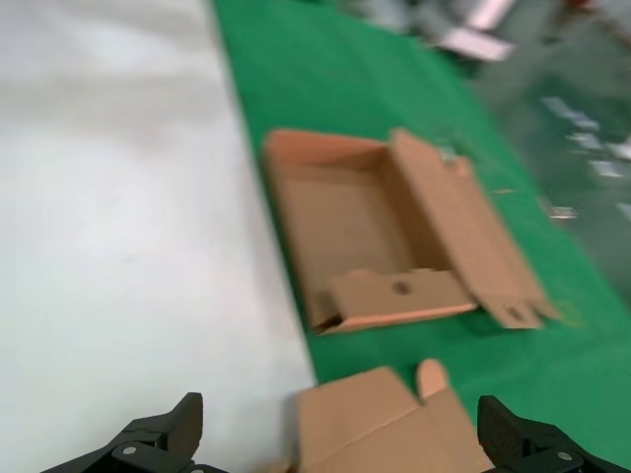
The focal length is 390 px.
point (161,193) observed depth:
39 cm
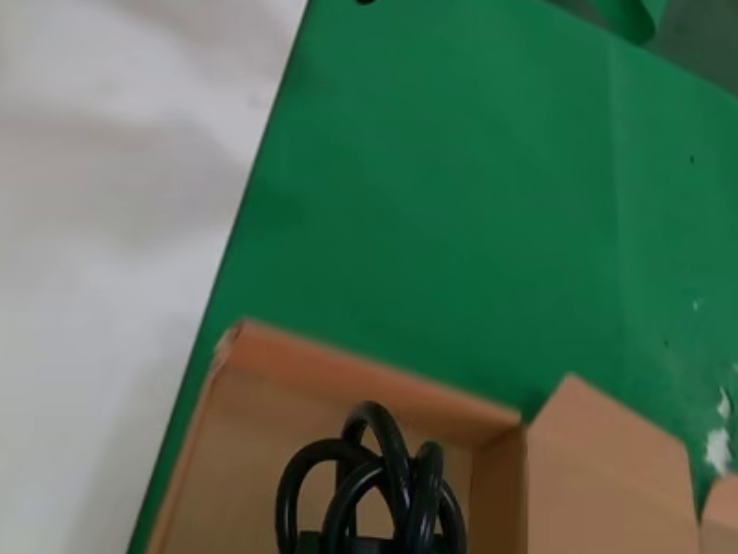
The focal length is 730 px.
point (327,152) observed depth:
52 cm
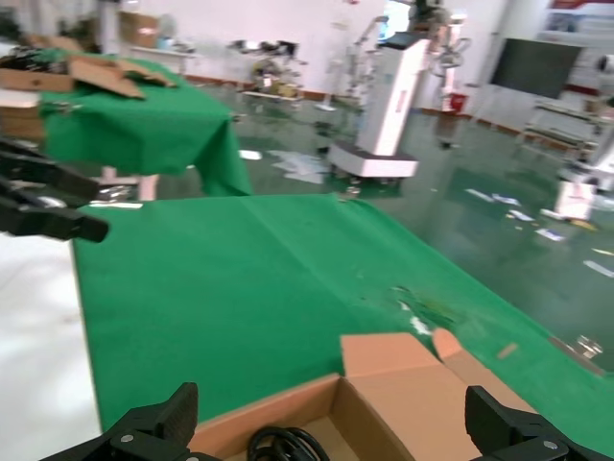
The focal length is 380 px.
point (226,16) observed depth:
448 cm
